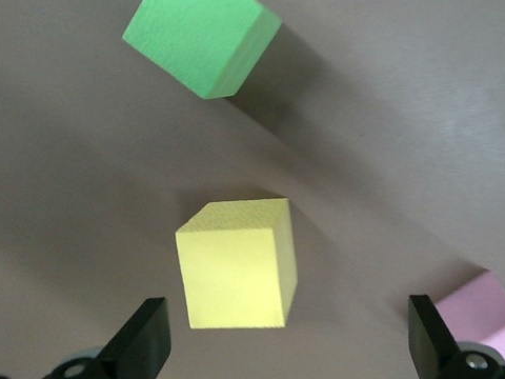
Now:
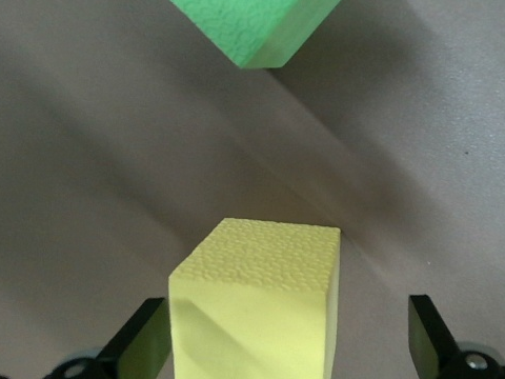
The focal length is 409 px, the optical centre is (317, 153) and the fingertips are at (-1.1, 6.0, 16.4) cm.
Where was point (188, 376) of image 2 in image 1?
[194, 297]
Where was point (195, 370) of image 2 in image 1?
[198, 293]
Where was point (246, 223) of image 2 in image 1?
[224, 203]
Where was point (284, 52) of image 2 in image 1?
[232, 86]
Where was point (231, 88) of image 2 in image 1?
[202, 112]
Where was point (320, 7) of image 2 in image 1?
[251, 56]
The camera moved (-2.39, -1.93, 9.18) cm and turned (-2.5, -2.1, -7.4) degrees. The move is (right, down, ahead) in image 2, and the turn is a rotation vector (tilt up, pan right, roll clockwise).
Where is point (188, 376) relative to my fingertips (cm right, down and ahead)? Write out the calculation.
Match in image 1: (194, 297)
Lens distortion: small
With the camera's turn undone = (194, 297) rotated by (2.5, 2.1, 7.4) degrees = (196, 260)
Parallax in y = 260 - 376 = -116 px
Pixels from centre = 260 - 153 = 107 px
Depth = (focal length × move down - pixels from centre × move ahead) / parallax = (409 × (-1.93) - 107 × 9.18) / (-116) = (-789.37 - 982.26) / (-116) = -1771.63 / (-116) = 15.3 cm
Right of the camera ≈ -4.9 cm
Down from the camera ≈ 8.5 cm
From the fingertips = (right, down, depth) - fingertips = (-4.9, 8.5, 15.3) - (-1.1, 6.0, 16.4) = (-3.8, 2.5, -1.1) cm
Would the fingertips close on that exact spot? no
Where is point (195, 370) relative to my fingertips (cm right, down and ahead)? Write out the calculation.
Match in image 1: (198, 293)
Lens distortion: small
With the camera's turn undone = (198, 293) rotated by (2.5, 2.1, 7.4) degrees = (200, 257)
Parallax in y = 257 - 370 = -113 px
Pixels from centre = 257 - 153 = 104 px
Depth = (focal length × move down - pixels from centre × move ahead) / parallax = (409 × (-1.93) - 104 × 9.18) / (-113) = (-789.37 - 954.72) / (-113) = -1744.09 / (-113) = 15.4 cm
Right of the camera ≈ -4.7 cm
Down from the camera ≈ 8.3 cm
From the fingertips = (right, down, depth) - fingertips = (-4.7, 8.3, 15.4) - (-1.1, 6.0, 16.4) = (-3.6, 2.3, -1.0) cm
Would the fingertips close on that exact spot? no
